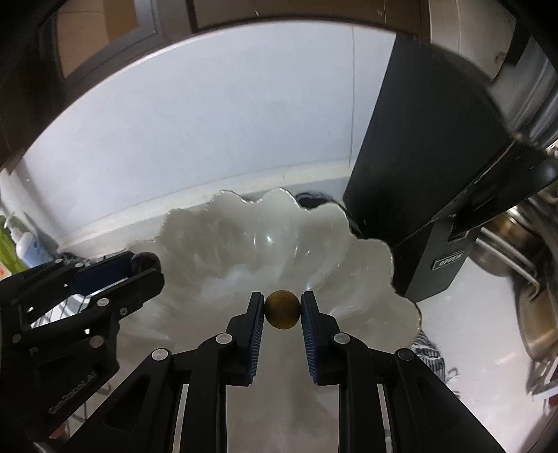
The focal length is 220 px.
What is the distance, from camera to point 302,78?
0.606 ft

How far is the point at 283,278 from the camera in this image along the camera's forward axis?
0.225 metres

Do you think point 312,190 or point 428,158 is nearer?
point 428,158

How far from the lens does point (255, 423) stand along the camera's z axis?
133 millimetres

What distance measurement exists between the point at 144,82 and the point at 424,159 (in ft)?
0.878

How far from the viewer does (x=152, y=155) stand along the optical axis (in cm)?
21.8

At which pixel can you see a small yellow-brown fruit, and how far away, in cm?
(282, 309), 11.5 cm

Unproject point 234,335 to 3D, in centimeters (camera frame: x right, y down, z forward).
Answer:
(-2.0, 4.1, 8.4)

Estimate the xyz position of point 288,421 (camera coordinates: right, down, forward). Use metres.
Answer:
(0.006, 0.150, 0.131)

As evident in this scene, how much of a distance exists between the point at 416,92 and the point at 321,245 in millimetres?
160

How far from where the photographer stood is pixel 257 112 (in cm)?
21.0

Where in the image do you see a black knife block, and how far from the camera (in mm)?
(429,167), 105 mm

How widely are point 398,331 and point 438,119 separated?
0.470 feet

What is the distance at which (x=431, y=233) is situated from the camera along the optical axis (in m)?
0.124

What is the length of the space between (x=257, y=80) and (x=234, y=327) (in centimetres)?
22.7

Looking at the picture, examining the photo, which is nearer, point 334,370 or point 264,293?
point 334,370

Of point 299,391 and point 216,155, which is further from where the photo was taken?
point 216,155

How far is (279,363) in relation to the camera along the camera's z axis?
17.2cm

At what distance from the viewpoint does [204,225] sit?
0.756 ft
